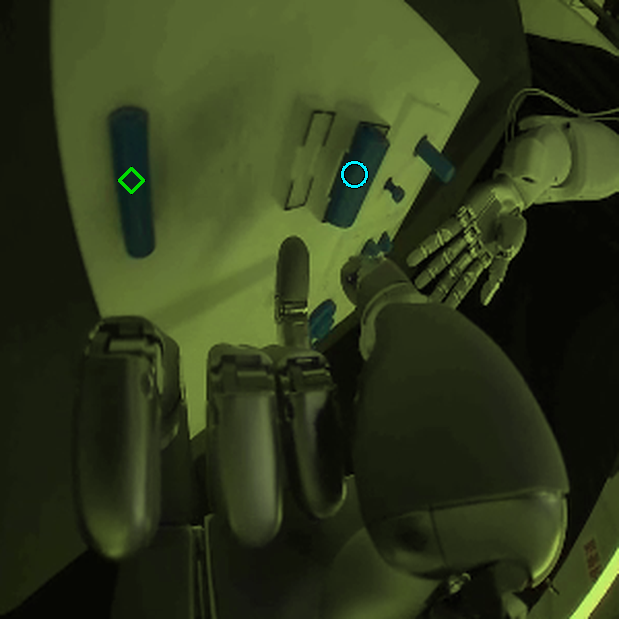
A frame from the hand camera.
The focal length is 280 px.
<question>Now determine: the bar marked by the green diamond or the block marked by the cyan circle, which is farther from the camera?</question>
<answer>the block</answer>
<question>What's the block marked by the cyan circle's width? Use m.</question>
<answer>about 0.025 meters</answer>
